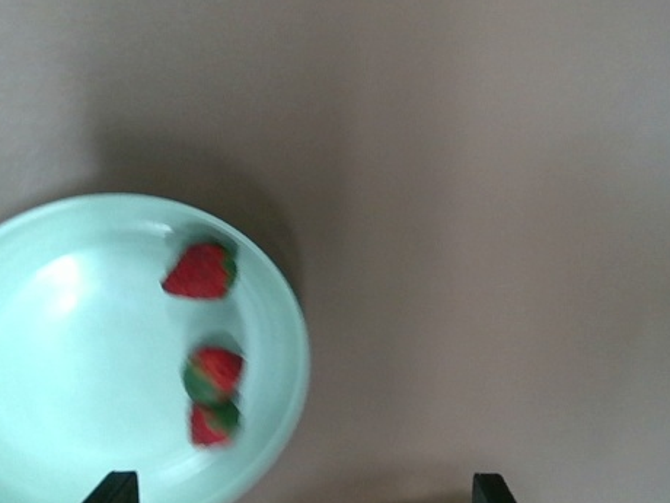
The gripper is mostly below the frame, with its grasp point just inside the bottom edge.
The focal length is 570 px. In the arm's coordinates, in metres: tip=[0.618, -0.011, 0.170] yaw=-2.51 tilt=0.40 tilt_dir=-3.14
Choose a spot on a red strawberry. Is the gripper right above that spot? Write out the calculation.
Red strawberry: pixel (204, 271)
Spot straight below the gripper: (225, 290)
Error right in the picture ≈ -0.012 m
Error up in the picture ≈ 0.021 m
Picture right, in the arm's axes = (cos(yaw), sin(yaw)) = (cos(-2.51), sin(-2.51)) = (-0.807, -0.590)
Picture up, in the arm's axes = (-sin(yaw), cos(yaw)) = (0.590, -0.807)
Move = error right · picture right + error up · picture up = -0.012 · (-0.807, -0.590) + 0.021 · (0.590, -0.807) = (0.022, -0.010) m
Target = tip + move = (0.618, -0.011) + (0.022, -0.010) = (0.640, -0.021) m
Length of the move = √(0.022² + (-0.010)²) = 0.024 m
Lined up (within 0.02 m)? 0.024 ≥ 0.02, so no
